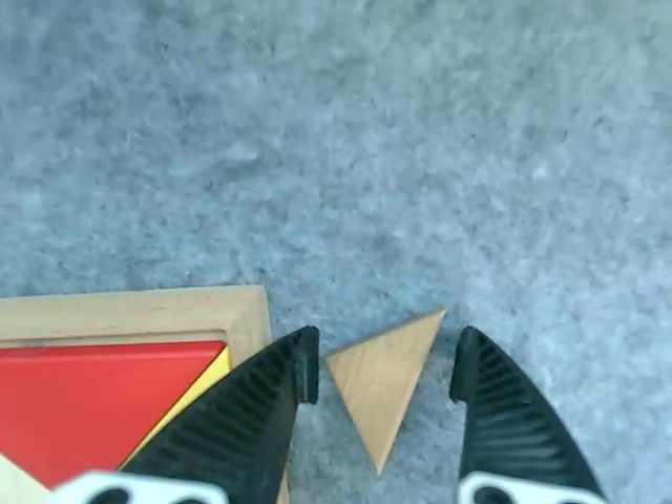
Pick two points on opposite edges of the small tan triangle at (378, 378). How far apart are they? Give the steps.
True size: about 2.4 cm
Edges: (326, 358), (413, 392)
Size in the image = sqrt((413 - 326)^2 + (392 - 358)^2) = 93 px
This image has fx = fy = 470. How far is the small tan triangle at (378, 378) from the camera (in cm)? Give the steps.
Depth = focal length * true size / size in the image = 470 * 2.4 / 93 = 12.1 cm
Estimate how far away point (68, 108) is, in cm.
12.1
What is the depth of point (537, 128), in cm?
11.4
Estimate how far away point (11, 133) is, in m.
0.124
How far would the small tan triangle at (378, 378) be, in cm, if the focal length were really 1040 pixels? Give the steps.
Depth = focal length * true size / size in the image = 1040 * 2.4 / 93 = 26.8 cm
